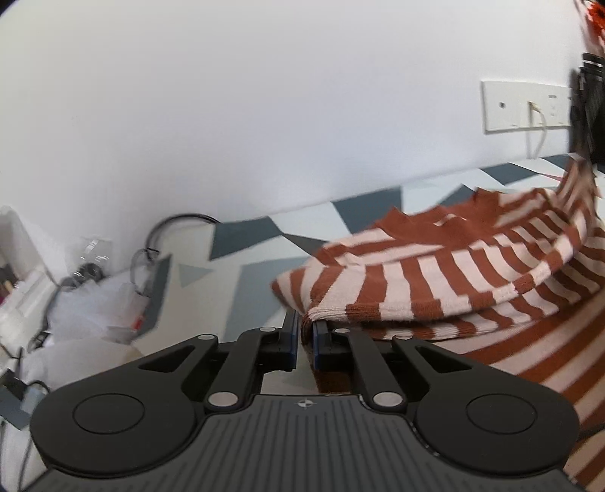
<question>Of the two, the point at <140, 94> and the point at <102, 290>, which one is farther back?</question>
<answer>The point at <102, 290>.</answer>
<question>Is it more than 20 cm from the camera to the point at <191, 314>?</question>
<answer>Yes.</answer>
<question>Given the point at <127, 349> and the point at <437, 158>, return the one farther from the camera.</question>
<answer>The point at <437, 158>.</answer>
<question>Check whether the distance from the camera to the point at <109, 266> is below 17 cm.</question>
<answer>No.</answer>
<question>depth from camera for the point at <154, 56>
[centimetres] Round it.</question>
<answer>Approx. 28 cm.</answer>
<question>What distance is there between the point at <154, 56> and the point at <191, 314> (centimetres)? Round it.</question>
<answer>Approx. 35 cm.</answer>
